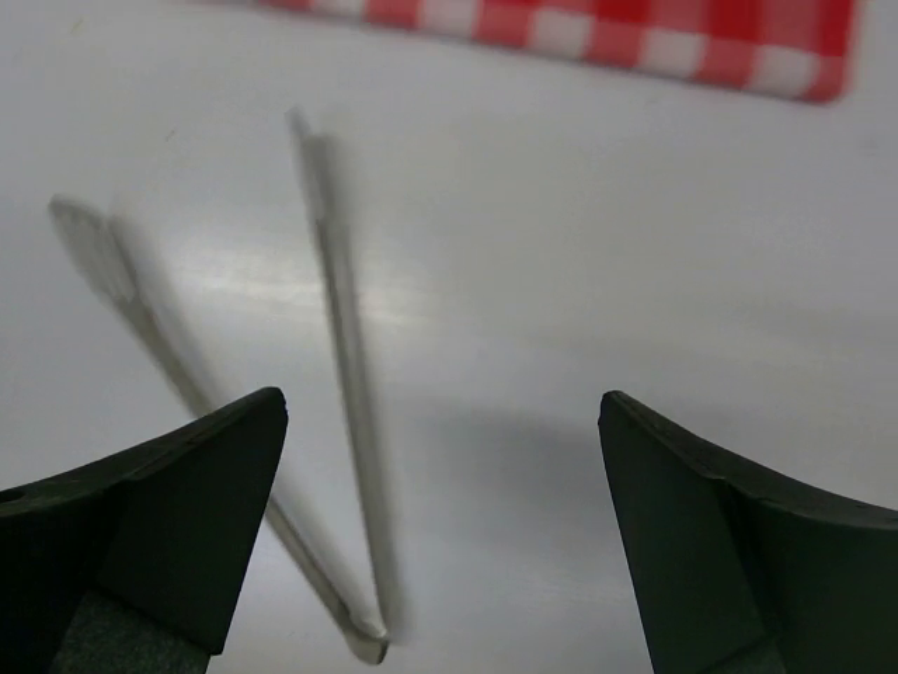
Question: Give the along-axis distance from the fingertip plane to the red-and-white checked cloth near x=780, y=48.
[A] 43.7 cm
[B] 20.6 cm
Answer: B

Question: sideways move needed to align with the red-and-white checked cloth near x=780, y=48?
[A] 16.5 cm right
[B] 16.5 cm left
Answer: A

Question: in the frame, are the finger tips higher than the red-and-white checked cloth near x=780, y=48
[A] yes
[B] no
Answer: B

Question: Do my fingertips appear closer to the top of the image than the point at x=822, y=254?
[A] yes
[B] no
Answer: B

